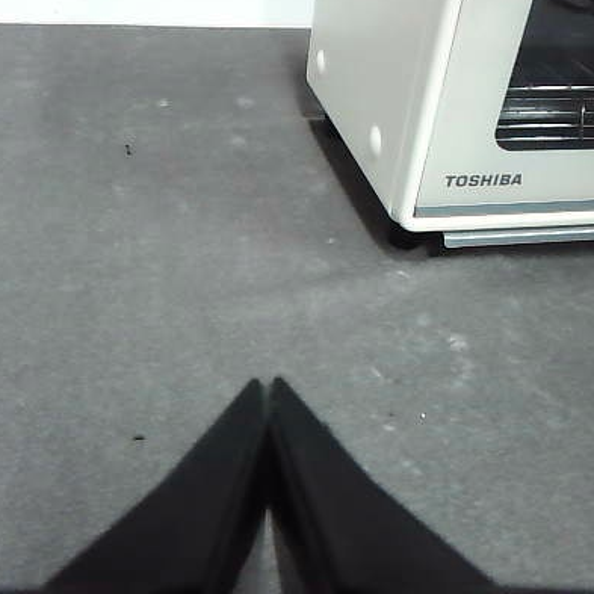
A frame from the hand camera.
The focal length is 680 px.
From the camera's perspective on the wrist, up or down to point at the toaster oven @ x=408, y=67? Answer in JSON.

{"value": "up"}

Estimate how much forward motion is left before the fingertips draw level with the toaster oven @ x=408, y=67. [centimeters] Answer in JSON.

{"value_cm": 22.4}

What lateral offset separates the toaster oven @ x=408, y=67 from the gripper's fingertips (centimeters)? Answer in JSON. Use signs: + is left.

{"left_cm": -6.5}

